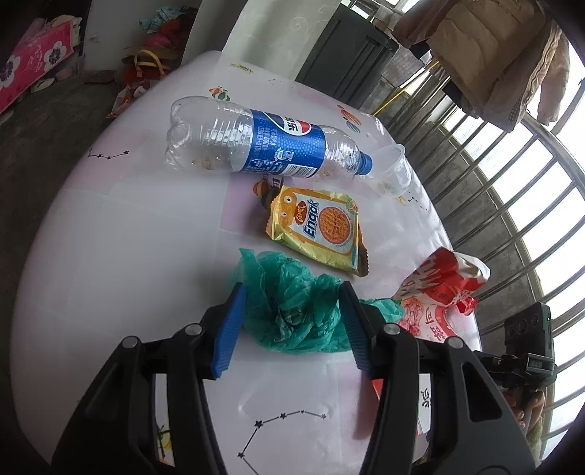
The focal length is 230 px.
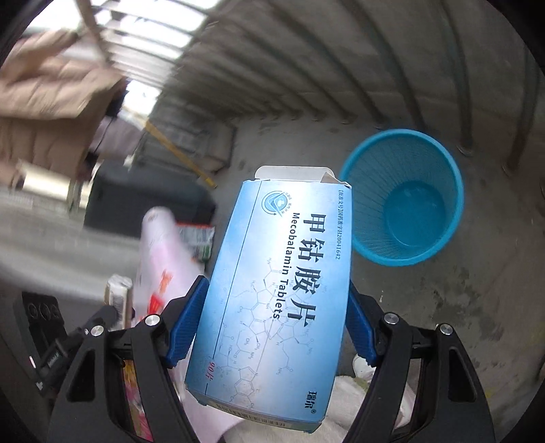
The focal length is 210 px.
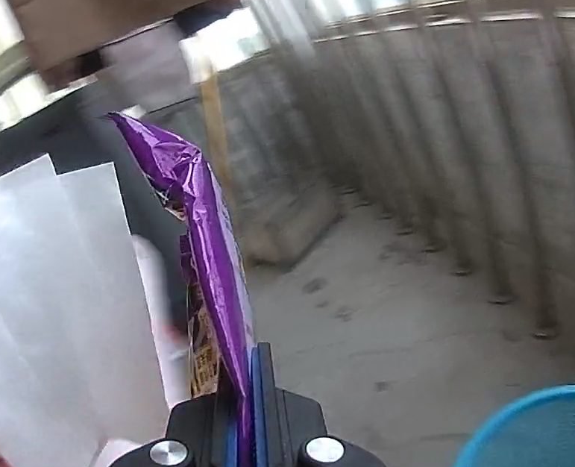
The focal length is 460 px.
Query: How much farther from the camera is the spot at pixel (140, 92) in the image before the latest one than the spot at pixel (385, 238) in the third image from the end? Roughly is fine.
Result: 1.02 m
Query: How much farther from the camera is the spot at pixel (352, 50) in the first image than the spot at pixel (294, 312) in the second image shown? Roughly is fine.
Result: 0.65 m
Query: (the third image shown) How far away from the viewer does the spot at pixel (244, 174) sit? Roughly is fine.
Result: 1.93 m
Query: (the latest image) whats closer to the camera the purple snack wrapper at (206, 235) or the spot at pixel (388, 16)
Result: the purple snack wrapper at (206, 235)
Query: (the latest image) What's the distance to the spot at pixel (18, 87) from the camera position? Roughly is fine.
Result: 1.66 m
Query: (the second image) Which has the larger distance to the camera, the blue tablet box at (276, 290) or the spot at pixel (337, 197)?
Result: the spot at pixel (337, 197)
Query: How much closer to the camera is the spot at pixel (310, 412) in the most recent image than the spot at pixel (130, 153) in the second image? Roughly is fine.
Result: 1.16 m
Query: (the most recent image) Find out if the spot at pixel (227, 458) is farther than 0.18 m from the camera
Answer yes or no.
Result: no
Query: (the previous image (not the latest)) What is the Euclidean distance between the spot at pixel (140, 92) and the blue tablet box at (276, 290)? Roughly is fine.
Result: 2.06 m
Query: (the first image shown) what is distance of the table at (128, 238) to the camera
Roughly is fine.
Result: 0.14 m
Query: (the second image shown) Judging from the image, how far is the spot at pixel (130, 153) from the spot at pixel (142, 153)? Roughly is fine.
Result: 0.20 m
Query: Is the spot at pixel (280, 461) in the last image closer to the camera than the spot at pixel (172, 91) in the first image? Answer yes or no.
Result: yes
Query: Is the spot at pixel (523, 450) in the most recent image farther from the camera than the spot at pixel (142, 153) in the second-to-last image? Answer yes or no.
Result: no
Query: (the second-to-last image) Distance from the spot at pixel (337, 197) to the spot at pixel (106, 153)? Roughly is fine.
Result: 1.64 m
